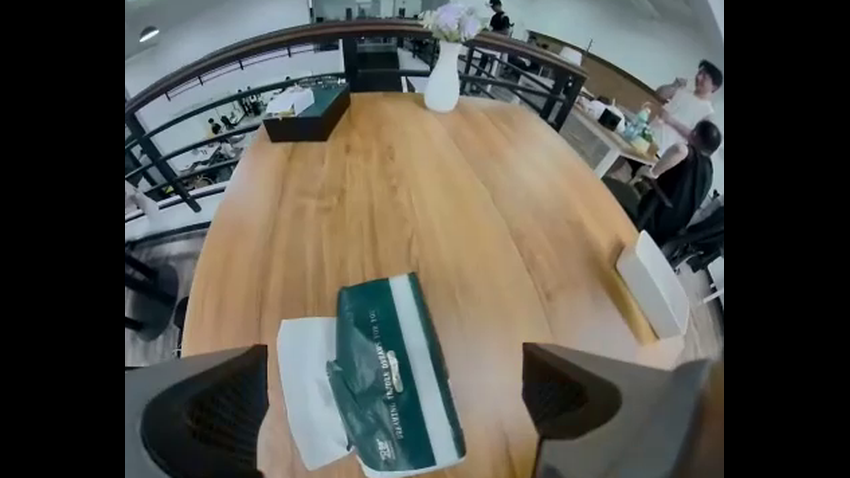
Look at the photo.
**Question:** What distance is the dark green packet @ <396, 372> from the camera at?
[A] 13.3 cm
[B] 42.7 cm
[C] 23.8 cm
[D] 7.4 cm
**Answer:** [A]

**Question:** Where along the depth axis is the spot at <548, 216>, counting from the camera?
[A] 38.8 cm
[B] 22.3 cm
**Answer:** [A]

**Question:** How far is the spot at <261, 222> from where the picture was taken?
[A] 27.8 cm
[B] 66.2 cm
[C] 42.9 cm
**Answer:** [A]

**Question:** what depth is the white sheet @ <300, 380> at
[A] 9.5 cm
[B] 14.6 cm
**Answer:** [B]

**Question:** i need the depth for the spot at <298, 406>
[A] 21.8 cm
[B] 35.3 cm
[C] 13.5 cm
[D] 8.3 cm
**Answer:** [C]

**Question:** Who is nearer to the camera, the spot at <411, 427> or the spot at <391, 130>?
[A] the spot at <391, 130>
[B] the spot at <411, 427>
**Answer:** [B]

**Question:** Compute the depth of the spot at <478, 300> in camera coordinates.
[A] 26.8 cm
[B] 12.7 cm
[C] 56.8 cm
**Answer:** [A]

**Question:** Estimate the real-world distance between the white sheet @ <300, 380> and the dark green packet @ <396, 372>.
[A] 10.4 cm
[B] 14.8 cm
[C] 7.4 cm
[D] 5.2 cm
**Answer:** [A]

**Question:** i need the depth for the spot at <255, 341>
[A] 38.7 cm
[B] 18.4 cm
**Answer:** [B]

